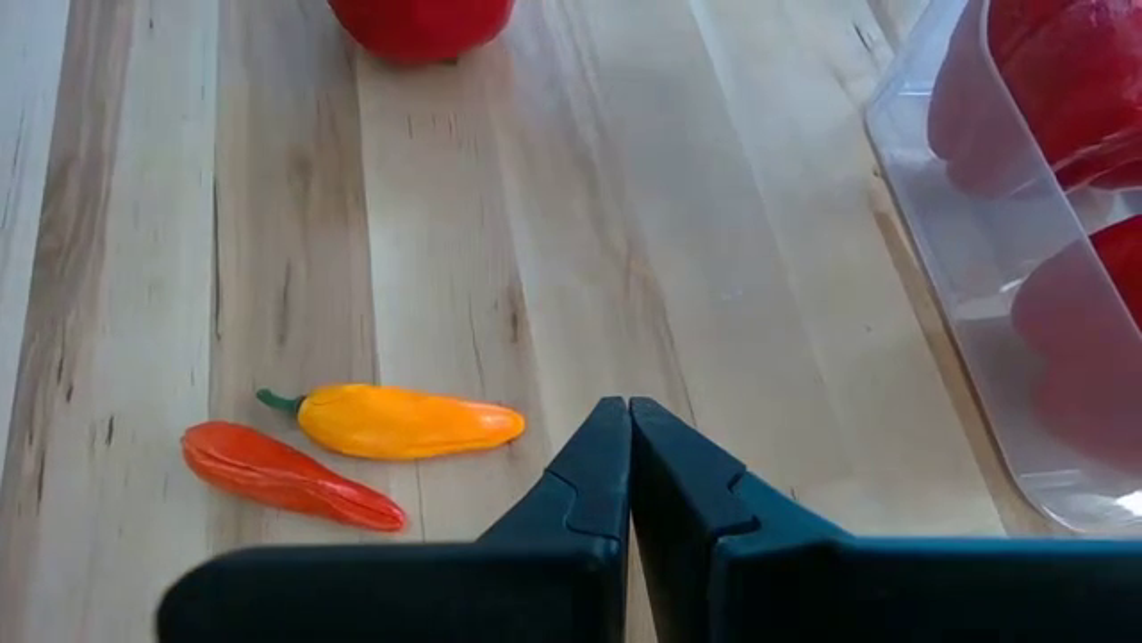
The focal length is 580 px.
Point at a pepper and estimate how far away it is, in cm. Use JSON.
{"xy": [382, 422], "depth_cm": 14.8}
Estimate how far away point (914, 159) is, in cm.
20.5
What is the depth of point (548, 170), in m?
0.198
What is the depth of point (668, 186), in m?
0.204
